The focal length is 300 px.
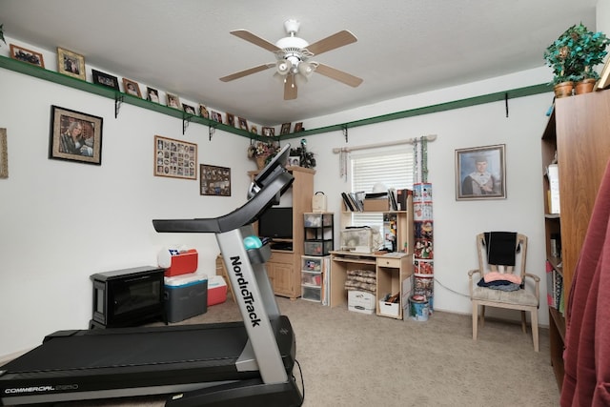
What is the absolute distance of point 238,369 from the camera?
69.5 inches

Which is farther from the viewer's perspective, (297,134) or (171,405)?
(297,134)

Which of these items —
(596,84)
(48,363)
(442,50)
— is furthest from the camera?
(442,50)

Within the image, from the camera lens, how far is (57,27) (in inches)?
93.4

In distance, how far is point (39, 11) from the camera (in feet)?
7.22

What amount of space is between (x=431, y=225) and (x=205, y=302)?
2.79m

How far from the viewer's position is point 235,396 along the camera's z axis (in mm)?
1660

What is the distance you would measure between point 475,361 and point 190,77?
3.79 meters

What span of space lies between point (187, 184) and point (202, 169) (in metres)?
0.32

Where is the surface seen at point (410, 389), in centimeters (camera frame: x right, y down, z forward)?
(69, 122, 195)

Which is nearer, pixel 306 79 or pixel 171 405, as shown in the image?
pixel 171 405

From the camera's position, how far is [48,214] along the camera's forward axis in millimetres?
2613

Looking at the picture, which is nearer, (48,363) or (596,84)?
(596,84)

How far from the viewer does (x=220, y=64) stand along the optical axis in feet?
9.73

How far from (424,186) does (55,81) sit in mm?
3894

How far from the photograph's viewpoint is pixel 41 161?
2590 millimetres

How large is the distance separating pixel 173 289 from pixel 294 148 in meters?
2.65

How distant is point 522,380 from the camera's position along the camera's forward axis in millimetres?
2021

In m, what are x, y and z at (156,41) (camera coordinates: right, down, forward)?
(-1.29, -1.41, 2.57)

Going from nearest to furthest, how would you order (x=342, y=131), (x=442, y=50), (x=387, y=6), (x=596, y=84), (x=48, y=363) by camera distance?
(x=596, y=84)
(x=48, y=363)
(x=387, y=6)
(x=442, y=50)
(x=342, y=131)

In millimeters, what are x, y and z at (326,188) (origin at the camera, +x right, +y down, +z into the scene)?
(320, -228, 4418)

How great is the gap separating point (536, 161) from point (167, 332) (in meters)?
3.80

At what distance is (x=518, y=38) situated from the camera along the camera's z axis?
2.55 m
